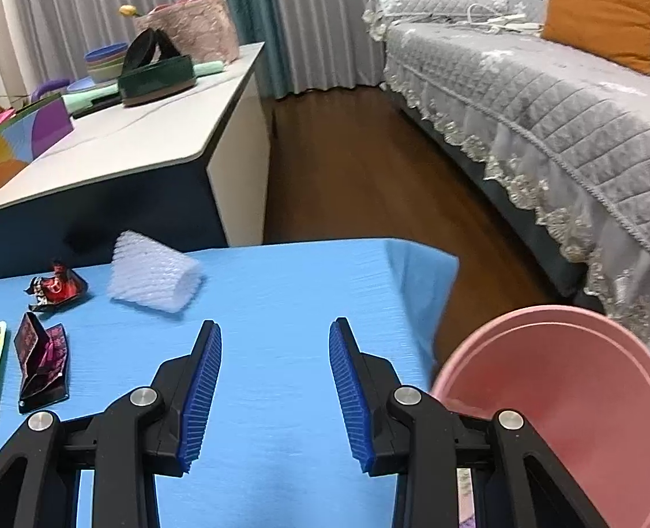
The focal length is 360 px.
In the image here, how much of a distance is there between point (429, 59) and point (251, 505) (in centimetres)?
113.3

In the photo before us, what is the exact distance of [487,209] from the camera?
881 mm

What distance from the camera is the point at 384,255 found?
11.89 inches

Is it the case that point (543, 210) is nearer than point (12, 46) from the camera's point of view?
Yes

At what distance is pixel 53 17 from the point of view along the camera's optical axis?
129.2 centimetres

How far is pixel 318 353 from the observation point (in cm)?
23.0

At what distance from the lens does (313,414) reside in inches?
7.73

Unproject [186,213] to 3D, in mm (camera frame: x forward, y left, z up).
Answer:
(293, 121, 44)

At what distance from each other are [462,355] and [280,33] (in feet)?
6.53

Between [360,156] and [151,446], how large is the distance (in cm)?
122.0

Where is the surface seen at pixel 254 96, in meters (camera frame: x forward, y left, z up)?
(0.648, 0.135, 0.337)

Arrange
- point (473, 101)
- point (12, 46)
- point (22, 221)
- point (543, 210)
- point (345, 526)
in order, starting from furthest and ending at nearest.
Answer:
1. point (12, 46)
2. point (473, 101)
3. point (543, 210)
4. point (22, 221)
5. point (345, 526)

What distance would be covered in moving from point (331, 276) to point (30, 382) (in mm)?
258

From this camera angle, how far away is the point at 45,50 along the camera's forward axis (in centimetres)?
140.0

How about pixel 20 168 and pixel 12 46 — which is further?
pixel 12 46

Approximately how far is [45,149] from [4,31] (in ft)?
5.80

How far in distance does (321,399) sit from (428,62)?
106.9 cm

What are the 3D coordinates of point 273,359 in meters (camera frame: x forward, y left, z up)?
(0.229, 0.033, -0.064)

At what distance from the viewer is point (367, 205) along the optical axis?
94.9cm

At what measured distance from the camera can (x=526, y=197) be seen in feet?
1.97

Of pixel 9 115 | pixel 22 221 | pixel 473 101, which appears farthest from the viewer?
pixel 473 101

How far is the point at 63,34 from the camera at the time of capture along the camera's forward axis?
4.528 feet

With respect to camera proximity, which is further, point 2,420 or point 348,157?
point 348,157
